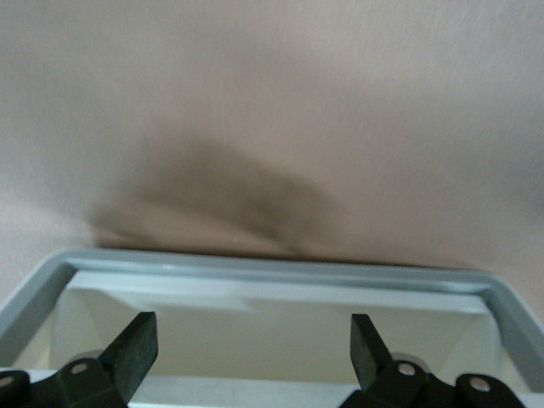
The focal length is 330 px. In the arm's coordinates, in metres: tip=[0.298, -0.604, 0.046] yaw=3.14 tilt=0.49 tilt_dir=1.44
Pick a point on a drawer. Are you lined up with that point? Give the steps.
Drawer: pixel (280, 281)
Spot straight below the gripper: (254, 332)
Offset right in the image ≈ 0.011 m
Offset up in the image ≈ -0.002 m
Image right, in the arm's axes = (cos(yaw), sin(yaw)) = (cos(3.14), sin(3.14)) = (-1.000, 0.002)
Image up, in the arm's axes = (-sin(yaw), cos(yaw)) = (-0.002, -1.000)
Move = offset right · image right + offset up · image up = 0.011 · (-1.000, 0.002) + (-0.002) · (-0.002, -1.000) = (-0.011, 0.002) m
Goal = tip + move = (0.298, -0.604) + (-0.011, 0.002) = (0.287, -0.602) m
Distance to move = √((-0.011)² + 0.002²) = 0.011 m
Lined up (within 0.02 m)? 0.011 < 0.02, so yes
